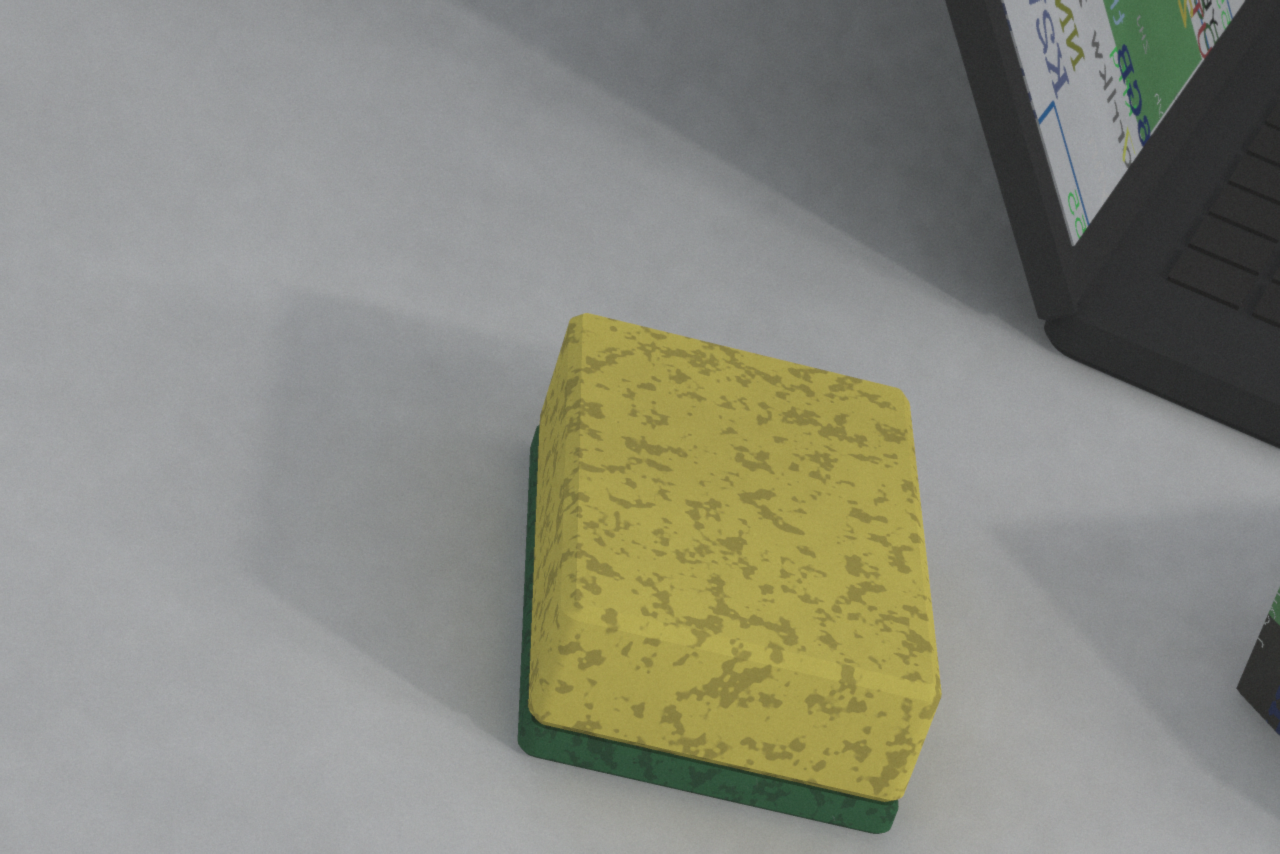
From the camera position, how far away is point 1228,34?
0.962 m

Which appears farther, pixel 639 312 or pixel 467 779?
pixel 639 312

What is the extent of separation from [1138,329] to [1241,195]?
7.8 cm

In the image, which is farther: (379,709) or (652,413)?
(652,413)

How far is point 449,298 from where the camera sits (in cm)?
79.5

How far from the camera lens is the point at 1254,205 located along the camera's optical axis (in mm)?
899

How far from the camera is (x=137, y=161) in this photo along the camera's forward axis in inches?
31.76

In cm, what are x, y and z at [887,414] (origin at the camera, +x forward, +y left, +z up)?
(74.0, -4.4, 0.2)

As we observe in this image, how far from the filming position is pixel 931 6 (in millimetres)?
975

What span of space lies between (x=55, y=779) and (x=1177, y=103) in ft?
1.226

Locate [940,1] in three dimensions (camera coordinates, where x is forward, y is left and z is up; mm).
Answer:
(979, -71, 100)

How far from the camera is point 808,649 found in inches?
26.29

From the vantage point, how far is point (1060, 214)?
2.750 feet

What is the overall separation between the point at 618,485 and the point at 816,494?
0.037 m

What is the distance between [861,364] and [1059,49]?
8.5cm

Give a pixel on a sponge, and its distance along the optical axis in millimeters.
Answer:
(726, 577), 679 millimeters

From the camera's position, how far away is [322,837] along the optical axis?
642 mm

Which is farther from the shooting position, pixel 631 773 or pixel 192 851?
pixel 631 773
